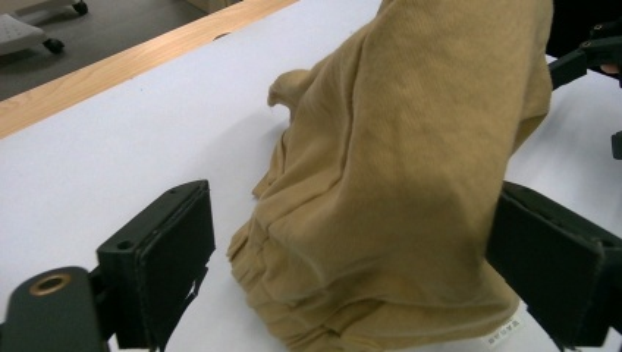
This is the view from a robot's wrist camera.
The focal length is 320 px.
the point at (537, 277) depth (mm) ... 74
spatial distance the point at (276, 65) to the point at (159, 78) (mm) ... 136
farther from lens, the point at (33, 55) or the point at (129, 292) ... point at (33, 55)
